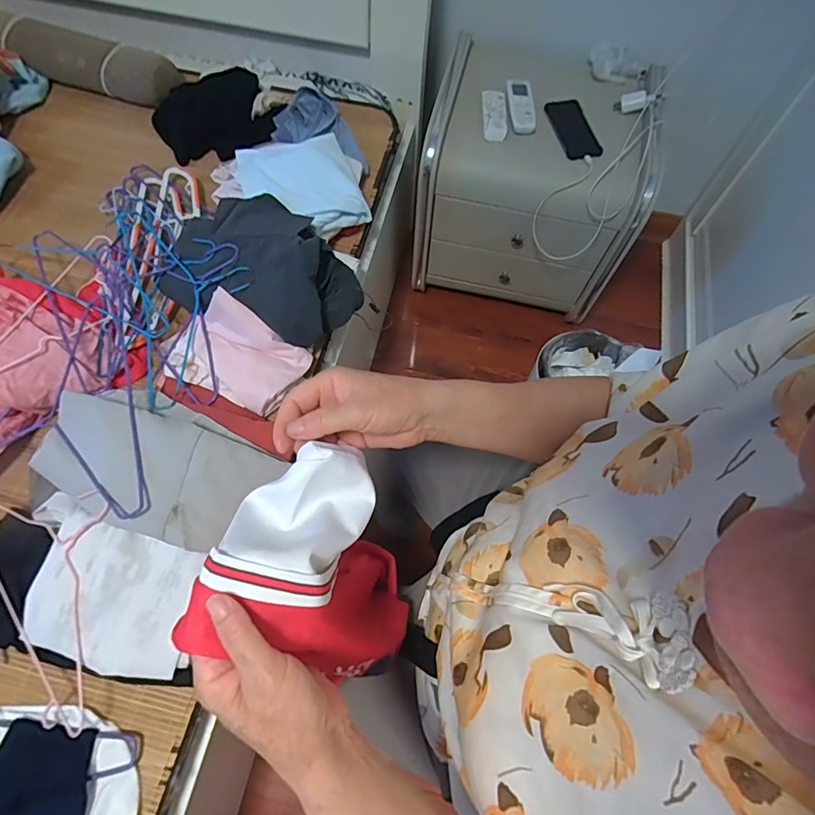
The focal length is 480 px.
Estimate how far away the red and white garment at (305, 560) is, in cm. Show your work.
Edges: (327, 443), (328, 679)
Actual span ≈ 21.8 cm
Apparent span = √((328 − 327)² + (679 − 443)²) = 236 px
Distance from the camera = focal length × actual span ÷ apparent span = 480 × 21.8 ÷ 236 = 44.3 cm
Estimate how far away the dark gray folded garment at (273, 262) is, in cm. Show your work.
Edges: (187, 222), (348, 321)
Actual span ≈ 31.3 cm
Apparent span = √((348 − 187)² + (321 − 222)²) = 189 px
Distance from the camera = focal length × actual span ÷ apparent span = 480 × 31.3 ÷ 189 = 79.5 cm
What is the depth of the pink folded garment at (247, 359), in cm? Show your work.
Edges: (170, 338), (273, 412)
Actual span ≈ 19.8 cm
Apparent span = √((273 − 170)² + (412 − 338)²) = 127 px
Distance from the camera = focal length × actual span ÷ apparent span = 480 × 19.8 ÷ 127 = 74.8 cm
